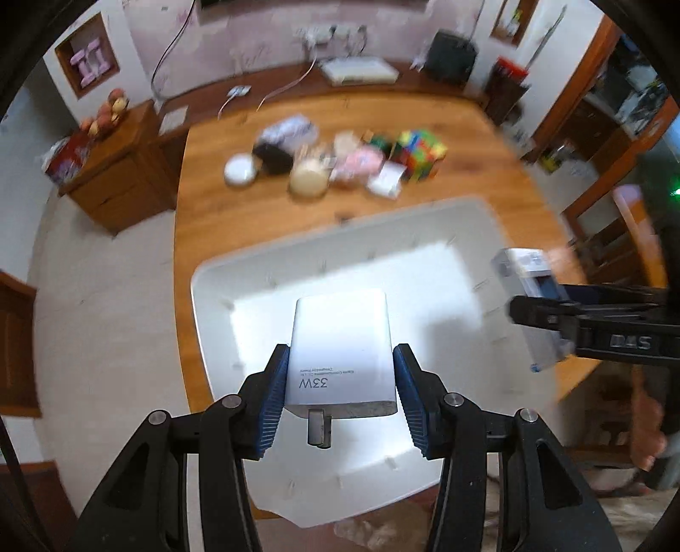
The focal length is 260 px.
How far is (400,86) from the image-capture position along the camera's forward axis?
3.073 ft

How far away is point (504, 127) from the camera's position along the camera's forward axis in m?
1.24

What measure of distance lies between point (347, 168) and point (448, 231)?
152mm

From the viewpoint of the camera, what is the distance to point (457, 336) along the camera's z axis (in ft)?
0.94

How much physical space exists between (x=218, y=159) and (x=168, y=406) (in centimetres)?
93.3

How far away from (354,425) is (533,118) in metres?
1.97

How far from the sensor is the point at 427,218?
26.1 centimetres

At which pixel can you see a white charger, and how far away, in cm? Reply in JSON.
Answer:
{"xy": [340, 340], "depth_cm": 11.2}

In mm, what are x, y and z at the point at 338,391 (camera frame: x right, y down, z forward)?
(-1, 43, 99)

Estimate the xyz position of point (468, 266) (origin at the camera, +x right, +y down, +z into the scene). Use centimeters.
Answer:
(16.3, -2.3, 30.8)

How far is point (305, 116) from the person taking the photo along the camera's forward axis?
1.316 feet

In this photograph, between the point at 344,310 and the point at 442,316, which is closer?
the point at 344,310

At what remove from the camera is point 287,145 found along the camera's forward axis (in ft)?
1.10

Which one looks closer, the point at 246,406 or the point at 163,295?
the point at 246,406

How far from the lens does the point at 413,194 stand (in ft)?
1.16

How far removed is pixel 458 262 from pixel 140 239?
1.35 meters

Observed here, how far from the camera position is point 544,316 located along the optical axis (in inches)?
5.00

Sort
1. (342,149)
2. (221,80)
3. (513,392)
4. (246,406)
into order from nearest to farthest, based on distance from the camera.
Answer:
(246,406) < (513,392) < (342,149) < (221,80)
